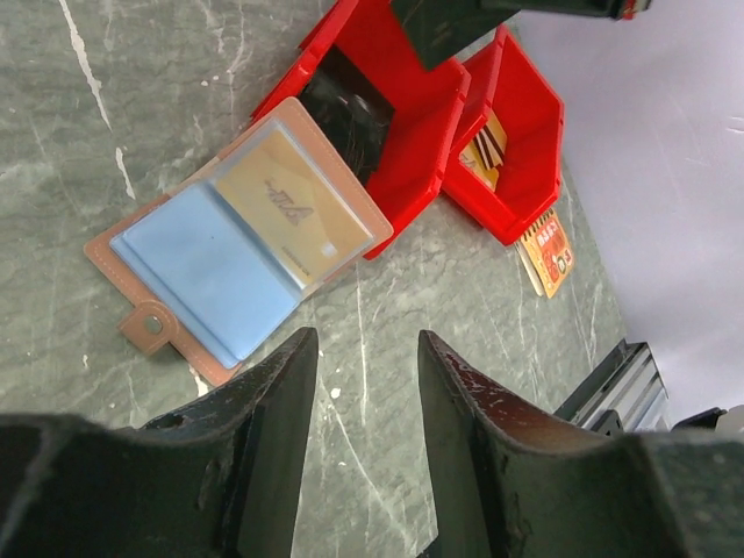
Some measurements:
[INFO] the gold card at (274,188) horizontal side vs hand: left
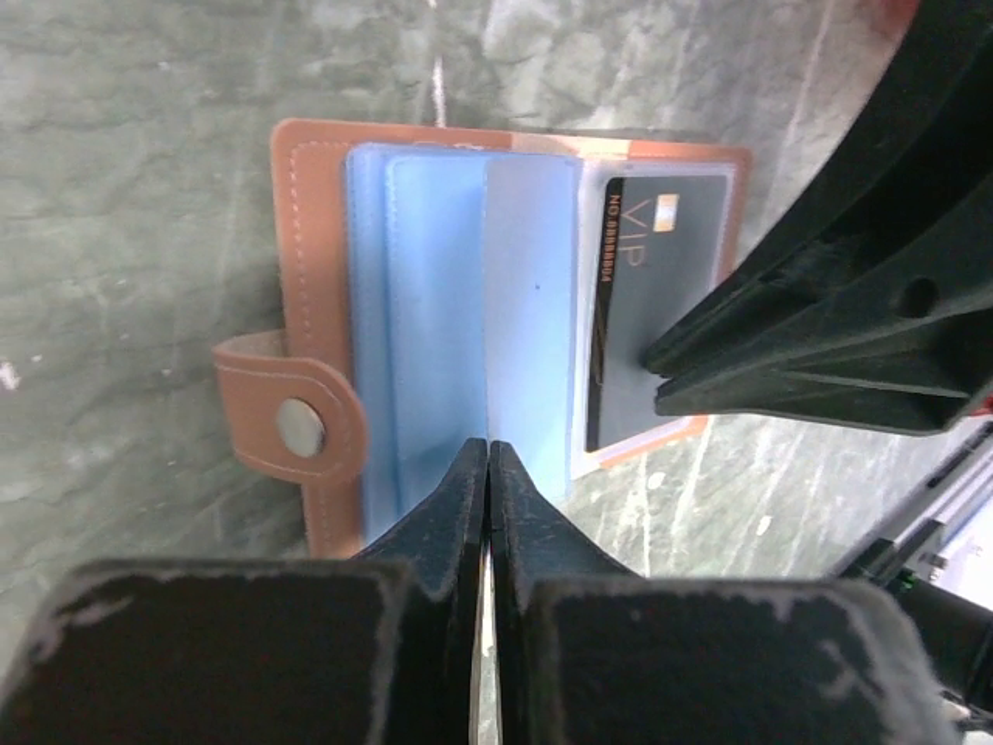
[INFO] the black VIP card horizontal side vs hand: right
